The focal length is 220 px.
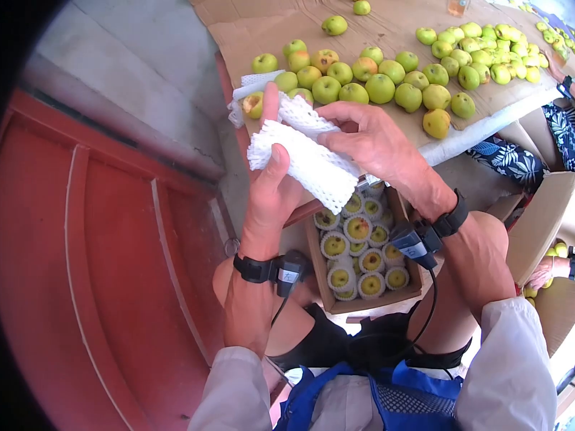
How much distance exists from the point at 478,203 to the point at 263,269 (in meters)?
0.835

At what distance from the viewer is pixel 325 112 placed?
248 mm

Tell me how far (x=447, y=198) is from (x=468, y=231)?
0.053 m

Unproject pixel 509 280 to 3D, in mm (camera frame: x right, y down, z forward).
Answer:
(290, 86, 169)

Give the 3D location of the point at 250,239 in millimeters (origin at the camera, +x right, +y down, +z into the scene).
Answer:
(-51, 31, 296)

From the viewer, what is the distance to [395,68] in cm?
36.6

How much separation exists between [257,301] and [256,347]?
0.094 m

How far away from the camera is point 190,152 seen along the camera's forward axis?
2.479 ft

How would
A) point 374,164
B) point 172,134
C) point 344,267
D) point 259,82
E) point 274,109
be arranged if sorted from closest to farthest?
point 374,164
point 274,109
point 259,82
point 344,267
point 172,134

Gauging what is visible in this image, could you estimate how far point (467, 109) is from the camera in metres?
0.301

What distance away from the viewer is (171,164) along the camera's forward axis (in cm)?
74.0

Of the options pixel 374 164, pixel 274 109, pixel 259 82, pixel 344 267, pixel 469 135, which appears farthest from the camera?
pixel 344 267

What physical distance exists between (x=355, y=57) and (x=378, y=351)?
2.377ft

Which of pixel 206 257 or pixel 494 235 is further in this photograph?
pixel 206 257

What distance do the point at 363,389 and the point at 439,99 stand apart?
0.543m

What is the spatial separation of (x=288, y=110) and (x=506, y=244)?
379 millimetres

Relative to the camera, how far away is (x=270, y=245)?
0.308 meters

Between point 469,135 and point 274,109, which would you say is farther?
point 469,135

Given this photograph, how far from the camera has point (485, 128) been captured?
0.321 metres

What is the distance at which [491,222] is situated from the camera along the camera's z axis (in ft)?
0.755

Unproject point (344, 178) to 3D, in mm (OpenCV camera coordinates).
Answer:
(58, -38, 219)

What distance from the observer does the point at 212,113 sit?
0.994 m
